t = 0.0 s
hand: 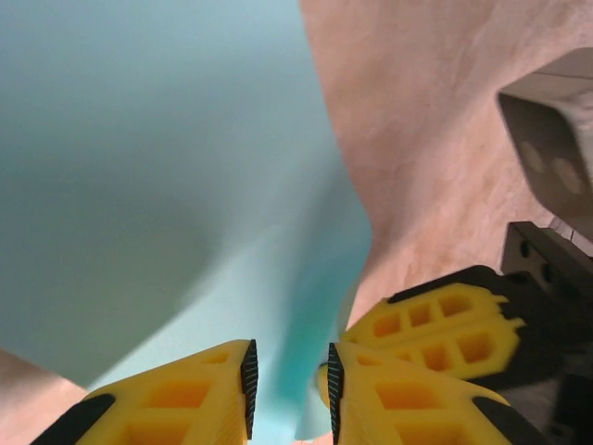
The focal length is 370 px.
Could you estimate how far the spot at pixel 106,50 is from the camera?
7.6 centimetres.
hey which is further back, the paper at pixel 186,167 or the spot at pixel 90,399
The paper at pixel 186,167.
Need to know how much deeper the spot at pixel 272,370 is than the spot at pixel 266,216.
2.7 centimetres.
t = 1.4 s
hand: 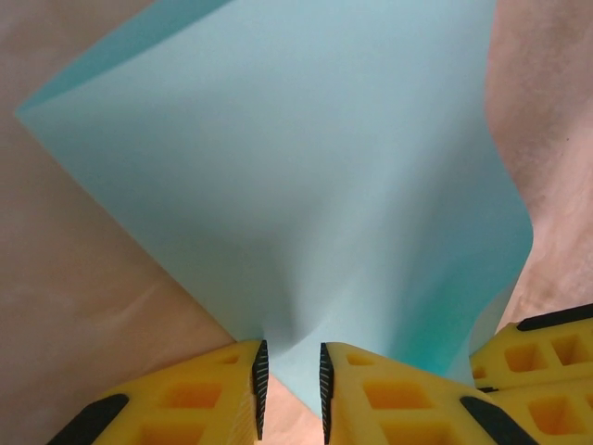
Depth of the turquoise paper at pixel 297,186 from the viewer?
8.2 centimetres.
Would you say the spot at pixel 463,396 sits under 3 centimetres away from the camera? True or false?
False.
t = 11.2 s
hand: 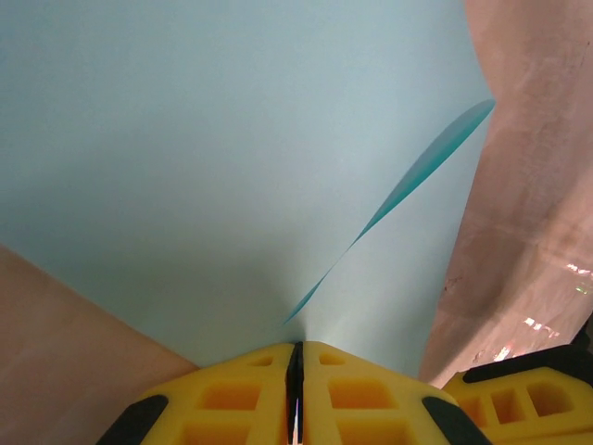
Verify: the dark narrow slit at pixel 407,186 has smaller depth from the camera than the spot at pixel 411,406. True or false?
False.
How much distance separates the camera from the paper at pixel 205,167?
6.2 centimetres.
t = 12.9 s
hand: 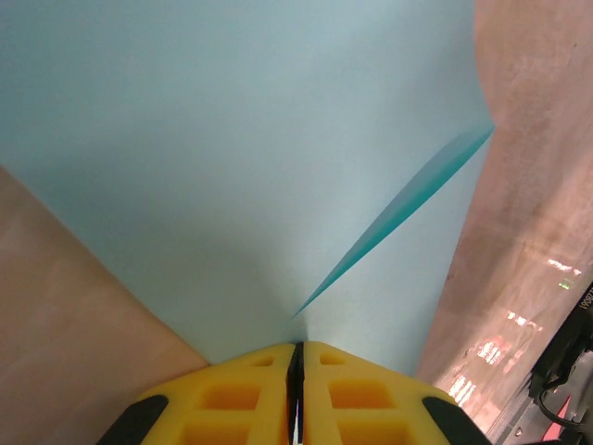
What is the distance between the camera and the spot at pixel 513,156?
13.4 centimetres.
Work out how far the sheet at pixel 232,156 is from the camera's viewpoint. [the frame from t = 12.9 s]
6.3 centimetres.
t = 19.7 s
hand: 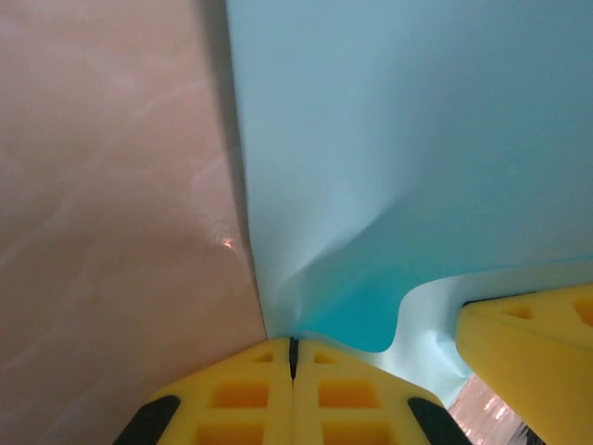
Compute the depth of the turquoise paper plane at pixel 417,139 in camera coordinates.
8.5 centimetres.
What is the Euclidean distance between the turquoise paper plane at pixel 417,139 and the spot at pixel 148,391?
8.0 centimetres.
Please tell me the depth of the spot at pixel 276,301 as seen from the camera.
8.6 centimetres.
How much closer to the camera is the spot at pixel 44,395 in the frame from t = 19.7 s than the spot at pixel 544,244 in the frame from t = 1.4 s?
13.3 centimetres.
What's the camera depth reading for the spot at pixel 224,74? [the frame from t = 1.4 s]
6.5 centimetres.
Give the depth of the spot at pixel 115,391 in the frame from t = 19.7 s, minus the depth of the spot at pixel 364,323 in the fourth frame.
-3.8 centimetres.
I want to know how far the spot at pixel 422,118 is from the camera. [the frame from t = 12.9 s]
9.2 centimetres.
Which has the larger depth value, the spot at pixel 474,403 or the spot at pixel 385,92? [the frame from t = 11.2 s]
The spot at pixel 474,403.
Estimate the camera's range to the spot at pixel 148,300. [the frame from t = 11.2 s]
6.4 centimetres.
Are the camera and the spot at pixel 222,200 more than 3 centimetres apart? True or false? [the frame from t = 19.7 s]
True.
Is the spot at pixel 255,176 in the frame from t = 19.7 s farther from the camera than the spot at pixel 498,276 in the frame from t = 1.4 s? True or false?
False.
